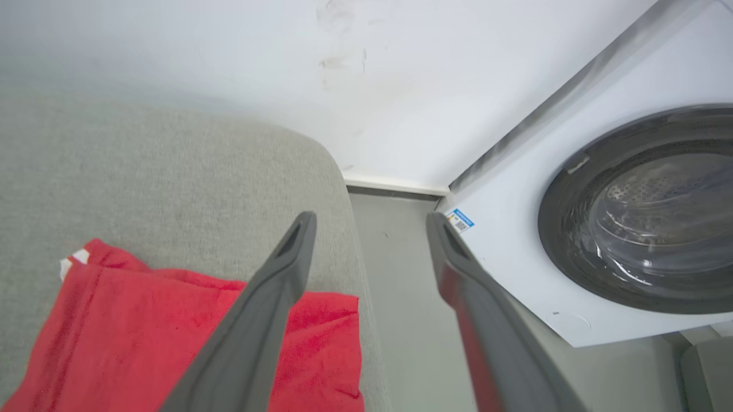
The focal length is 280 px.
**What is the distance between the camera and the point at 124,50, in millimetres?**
395 millimetres

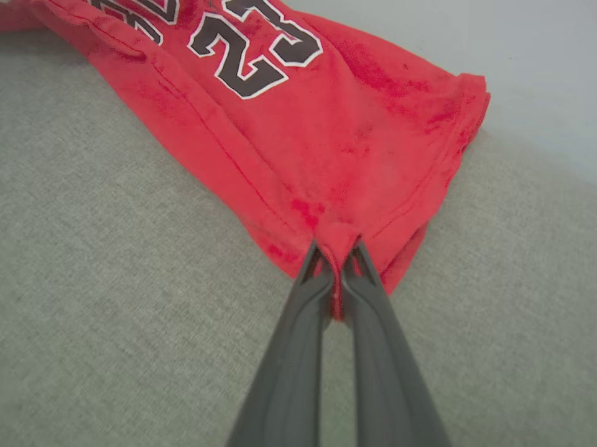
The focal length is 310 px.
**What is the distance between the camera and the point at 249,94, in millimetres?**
213 millimetres

